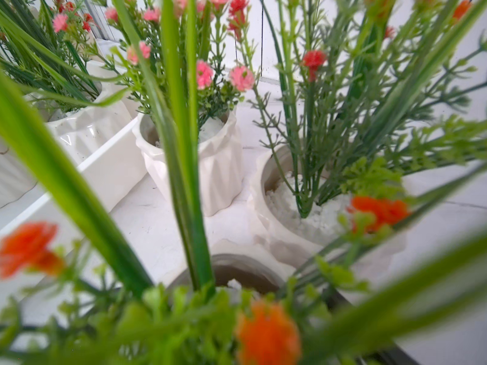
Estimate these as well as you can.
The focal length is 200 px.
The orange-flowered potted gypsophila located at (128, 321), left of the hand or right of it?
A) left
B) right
A
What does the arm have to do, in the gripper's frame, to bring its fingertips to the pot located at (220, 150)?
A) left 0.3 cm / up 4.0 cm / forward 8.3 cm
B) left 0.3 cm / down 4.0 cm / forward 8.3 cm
A
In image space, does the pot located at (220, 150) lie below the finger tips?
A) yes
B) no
B
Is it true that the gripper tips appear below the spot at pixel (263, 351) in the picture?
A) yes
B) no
B
